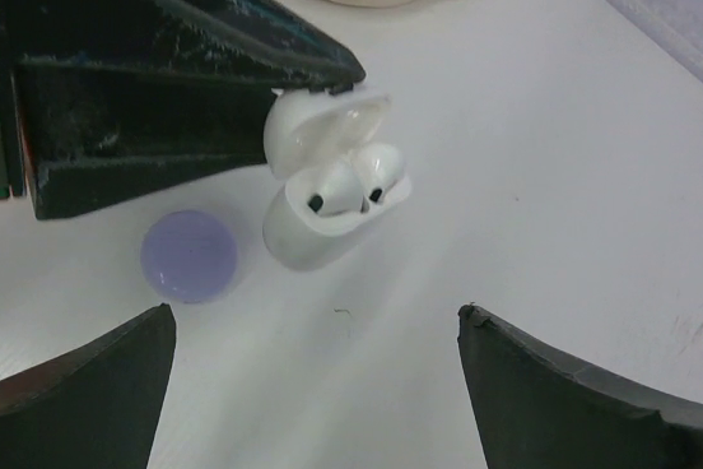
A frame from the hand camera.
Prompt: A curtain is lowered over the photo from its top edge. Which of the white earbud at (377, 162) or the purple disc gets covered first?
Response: the white earbud

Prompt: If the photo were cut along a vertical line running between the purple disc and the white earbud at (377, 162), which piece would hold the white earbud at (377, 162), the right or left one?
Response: right

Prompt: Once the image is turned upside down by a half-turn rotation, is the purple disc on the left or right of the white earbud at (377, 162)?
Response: right

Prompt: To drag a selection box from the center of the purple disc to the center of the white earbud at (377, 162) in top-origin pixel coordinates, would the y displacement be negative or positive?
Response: negative

